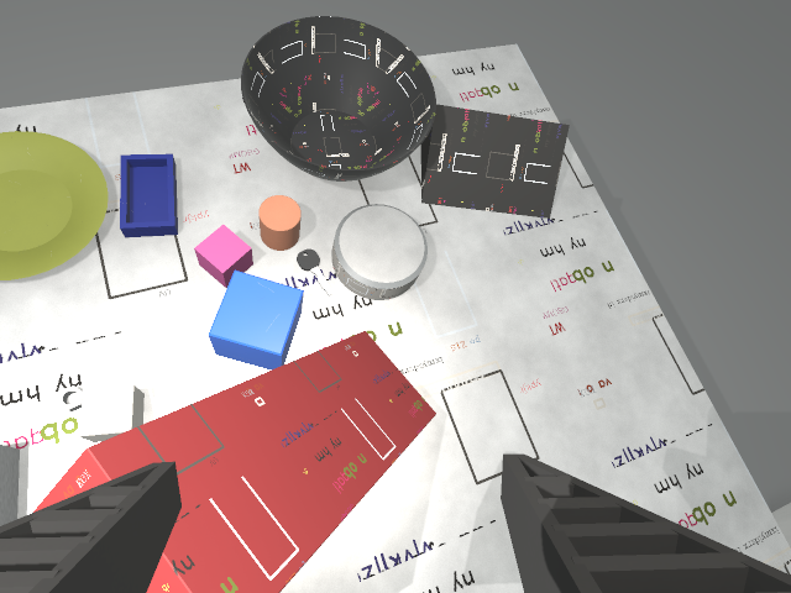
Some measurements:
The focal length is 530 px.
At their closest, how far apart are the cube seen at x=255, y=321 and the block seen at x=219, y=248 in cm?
1.3 cm

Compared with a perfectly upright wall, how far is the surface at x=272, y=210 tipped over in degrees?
90 deg

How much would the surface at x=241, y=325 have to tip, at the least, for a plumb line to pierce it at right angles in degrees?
0 deg

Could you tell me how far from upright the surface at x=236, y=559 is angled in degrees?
43 deg

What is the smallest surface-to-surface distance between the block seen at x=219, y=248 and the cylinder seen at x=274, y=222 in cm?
2.1 cm

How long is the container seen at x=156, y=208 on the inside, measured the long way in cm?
6.5 cm

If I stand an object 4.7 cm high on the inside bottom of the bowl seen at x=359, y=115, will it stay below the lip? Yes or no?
Yes

